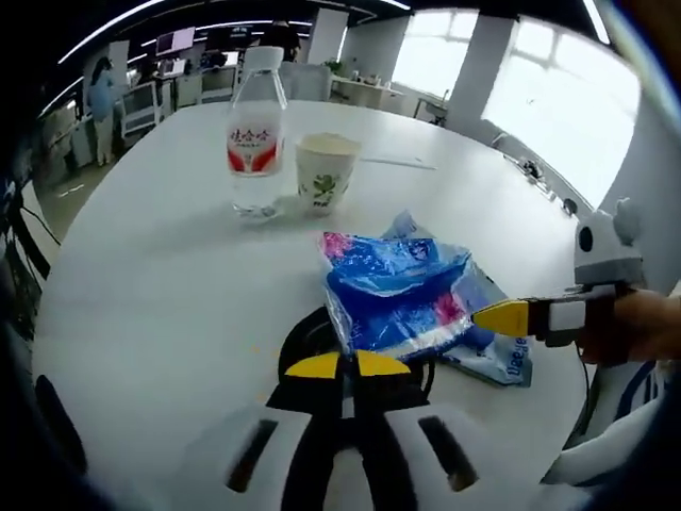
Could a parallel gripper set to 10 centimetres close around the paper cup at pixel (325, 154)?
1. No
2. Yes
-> 2
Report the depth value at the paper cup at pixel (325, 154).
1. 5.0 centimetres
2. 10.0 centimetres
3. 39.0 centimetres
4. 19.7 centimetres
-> 4
